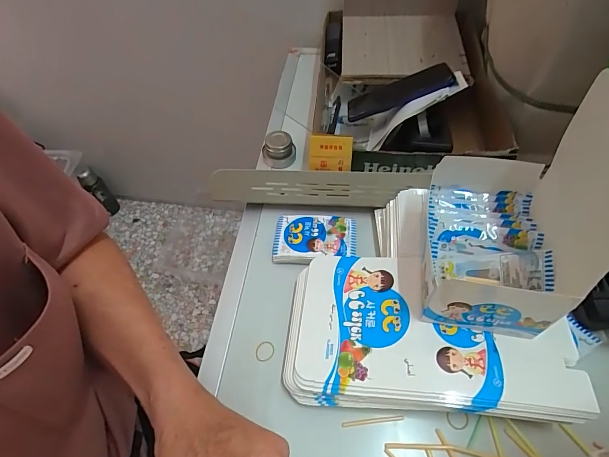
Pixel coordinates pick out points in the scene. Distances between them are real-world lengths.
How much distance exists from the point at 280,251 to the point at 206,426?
0.750ft

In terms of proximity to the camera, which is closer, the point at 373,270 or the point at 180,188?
the point at 373,270

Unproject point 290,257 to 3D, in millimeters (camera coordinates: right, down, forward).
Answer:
(-18, 36, 441)

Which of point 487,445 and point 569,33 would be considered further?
point 569,33

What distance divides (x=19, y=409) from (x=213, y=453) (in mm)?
116

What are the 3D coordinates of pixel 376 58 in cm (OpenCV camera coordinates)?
(14.9, -35.0, 73.4)

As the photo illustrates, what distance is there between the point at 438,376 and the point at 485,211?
171 mm

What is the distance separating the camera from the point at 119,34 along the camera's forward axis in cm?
81.1

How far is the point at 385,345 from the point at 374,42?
589 mm

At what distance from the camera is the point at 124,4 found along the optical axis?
0.713 m

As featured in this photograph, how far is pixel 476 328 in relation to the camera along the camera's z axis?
336mm

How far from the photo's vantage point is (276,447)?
24.6cm

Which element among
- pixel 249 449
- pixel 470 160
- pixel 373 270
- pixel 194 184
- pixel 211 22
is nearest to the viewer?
pixel 249 449

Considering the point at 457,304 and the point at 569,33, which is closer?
the point at 457,304

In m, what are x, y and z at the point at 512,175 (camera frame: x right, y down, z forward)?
(0.208, -0.053, 0.358)

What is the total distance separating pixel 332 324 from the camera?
14.27 inches

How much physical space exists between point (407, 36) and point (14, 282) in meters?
0.734

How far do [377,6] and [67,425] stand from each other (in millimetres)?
730

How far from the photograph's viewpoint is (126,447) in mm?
317

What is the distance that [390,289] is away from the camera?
0.374 metres

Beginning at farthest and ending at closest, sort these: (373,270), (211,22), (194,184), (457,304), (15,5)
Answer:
1. (194,184)
2. (15,5)
3. (211,22)
4. (373,270)
5. (457,304)

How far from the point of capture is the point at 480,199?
385 millimetres

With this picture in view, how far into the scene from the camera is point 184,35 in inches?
27.03
